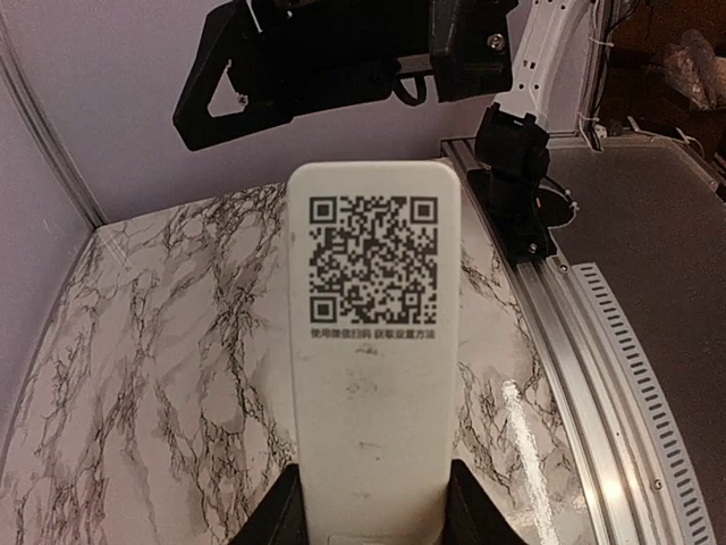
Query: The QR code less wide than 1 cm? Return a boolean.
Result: false
